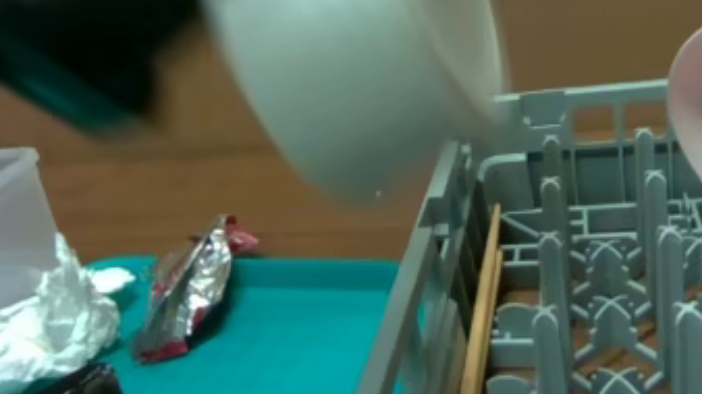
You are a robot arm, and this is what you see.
the spot at x=23, y=34 depth:
169 mm
range to the spot at x=555, y=63:
566 mm
the spot at x=9, y=142 or the spot at x=678, y=164 in front:
The spot at x=678, y=164
the spot at x=646, y=133–the spot at x=142, y=83 distance:
316 mm
distance from the spot at x=555, y=63 to the spot at x=129, y=146:
476 mm
measured distance the spot at x=23, y=34 to the spot at x=9, y=142:
748 mm
the spot at x=142, y=83 or the spot at x=646, y=133 farther away:
The spot at x=646, y=133
the spot at x=129, y=146 camera distance:
783 mm
